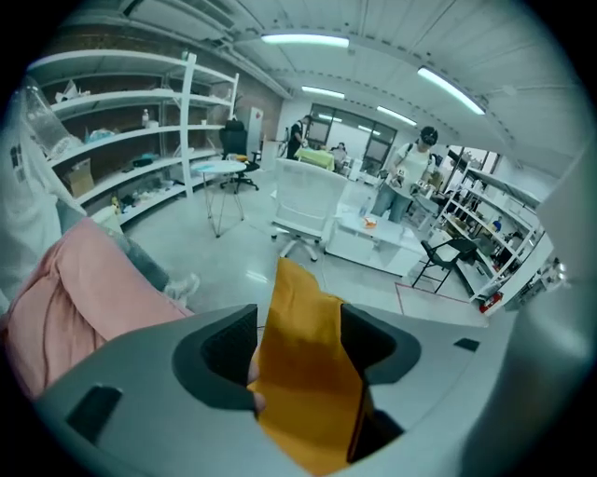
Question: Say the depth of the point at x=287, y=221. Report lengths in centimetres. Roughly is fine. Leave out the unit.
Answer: 107

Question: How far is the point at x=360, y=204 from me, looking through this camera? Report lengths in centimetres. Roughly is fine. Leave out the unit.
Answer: 322

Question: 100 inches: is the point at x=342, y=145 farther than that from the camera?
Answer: Yes

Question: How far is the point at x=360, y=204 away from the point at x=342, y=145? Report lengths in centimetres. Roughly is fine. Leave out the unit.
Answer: 261

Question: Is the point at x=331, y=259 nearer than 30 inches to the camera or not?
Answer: No

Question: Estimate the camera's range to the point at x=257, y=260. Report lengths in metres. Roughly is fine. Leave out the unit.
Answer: 1.22

